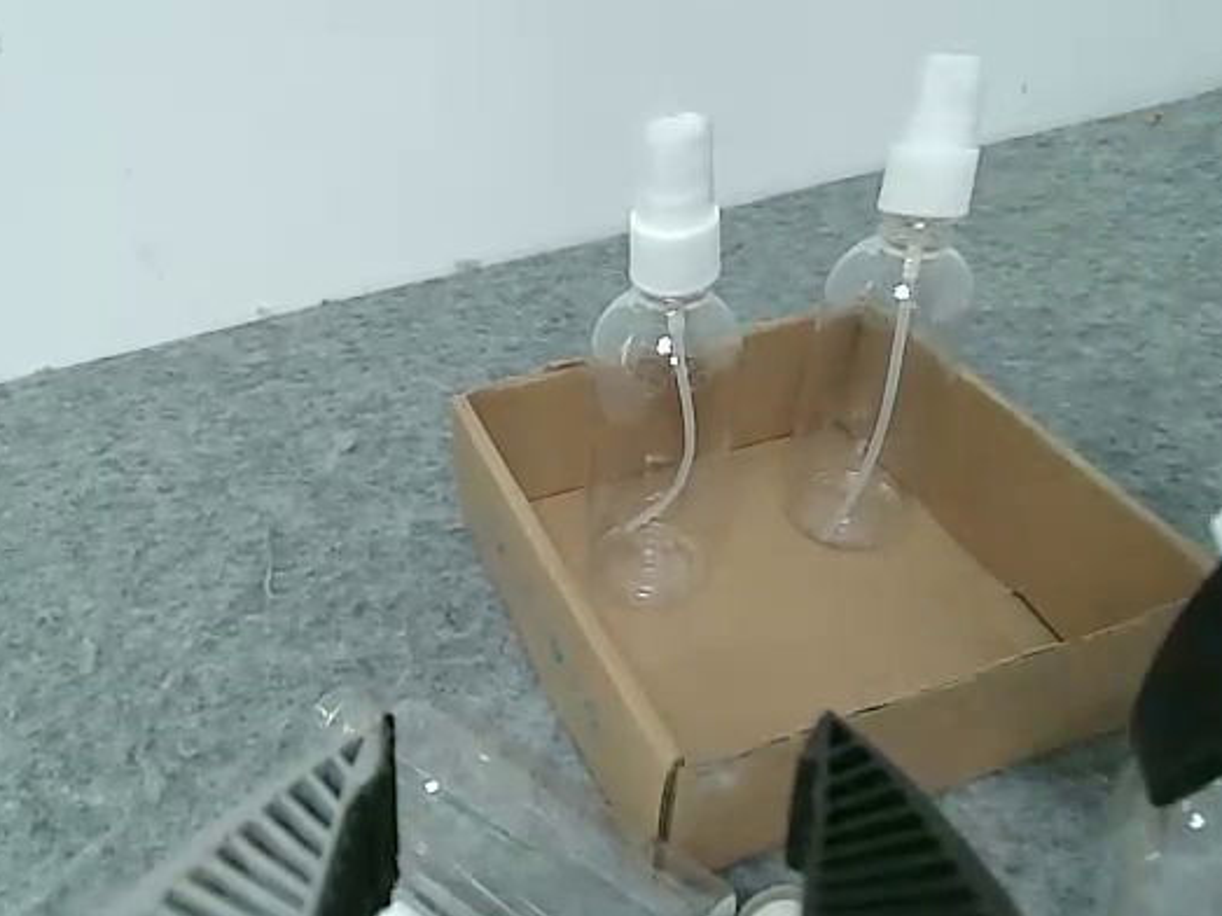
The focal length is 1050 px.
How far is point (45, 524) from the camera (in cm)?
33.8
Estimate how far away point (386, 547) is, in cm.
31.6
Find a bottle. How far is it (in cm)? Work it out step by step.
Location: (900, 281)
Edge pixels: (827, 278), (957, 317)
Size in pixels = sqrt((957 - 827)^2 + (317 - 278)^2) = 136 px
Actual size: about 3.9 cm
Distance from the camera = focal length * actual size / size in pixels = 1050 * 3.9 / 136 = 30.1 cm
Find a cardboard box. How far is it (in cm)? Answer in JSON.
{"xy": [989, 641], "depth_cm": 28.5}
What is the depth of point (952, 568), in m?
0.31
